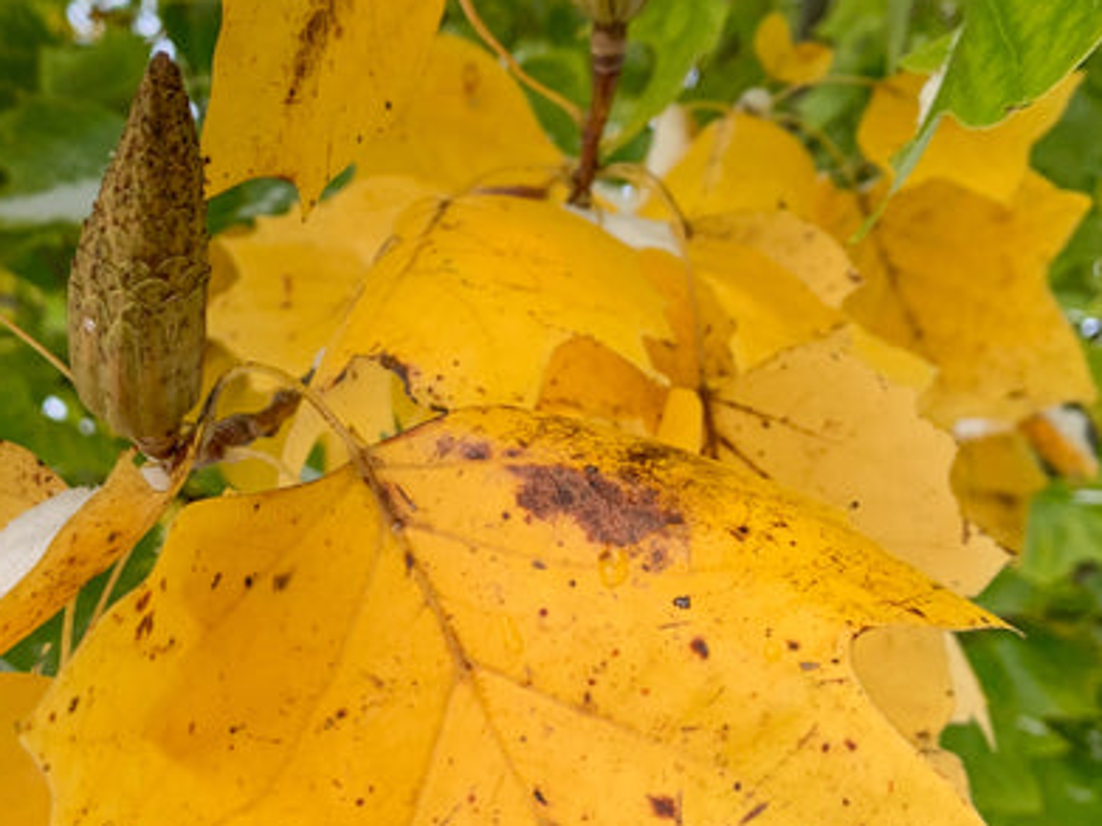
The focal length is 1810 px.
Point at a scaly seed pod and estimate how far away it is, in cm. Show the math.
Location: (145, 274)
Endpoints: (131, 441), (162, 54)
Size in the image = √((162 − 131)² + (441 − 54)²) = 388 px
Physical size ≈ 5.9 cm
Distance = focal length × physical size ÷ size in the image = 1810 × 5.9 ÷ 388 = 27.5 cm
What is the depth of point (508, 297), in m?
0.309
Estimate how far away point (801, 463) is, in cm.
34.0
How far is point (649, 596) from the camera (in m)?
0.257
